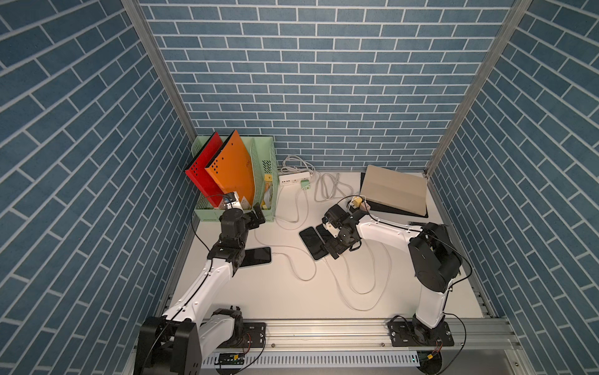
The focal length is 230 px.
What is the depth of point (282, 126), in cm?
106.3
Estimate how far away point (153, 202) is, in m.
0.82
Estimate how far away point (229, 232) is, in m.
0.62
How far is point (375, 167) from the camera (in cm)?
123.7
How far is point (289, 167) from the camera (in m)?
1.22
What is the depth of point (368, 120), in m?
1.04
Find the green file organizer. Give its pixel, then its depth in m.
(199, 143), 1.002 m
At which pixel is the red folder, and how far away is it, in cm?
(197, 170), 84.0 cm
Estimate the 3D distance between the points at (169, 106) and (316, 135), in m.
0.62
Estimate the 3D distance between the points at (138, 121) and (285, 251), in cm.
69.0
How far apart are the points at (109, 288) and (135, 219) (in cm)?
20.2
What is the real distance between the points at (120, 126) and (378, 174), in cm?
107.0
